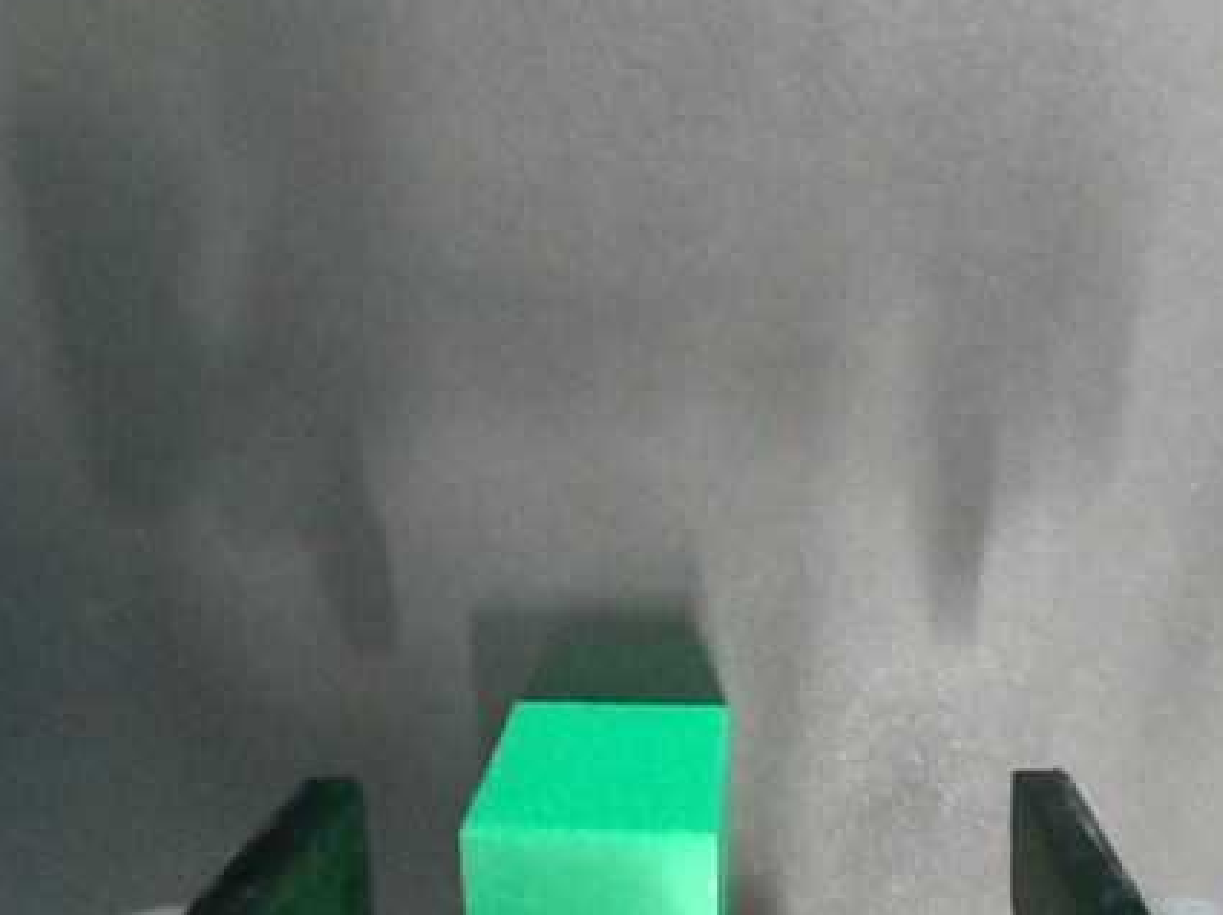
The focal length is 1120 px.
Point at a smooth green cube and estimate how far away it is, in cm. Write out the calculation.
Position in the image: (594, 904)
Endpoints: (464, 873), (726, 873)
Size in pixels = 726 - 464 = 262 px
Actual size ≈ 3.5 cm
Distance from the camera = focal length · actual size / size in pixels = 1120 · 3.5 / 262 = 15.0 cm
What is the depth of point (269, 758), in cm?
18.5
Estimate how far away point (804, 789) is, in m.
0.186
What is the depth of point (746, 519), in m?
0.173
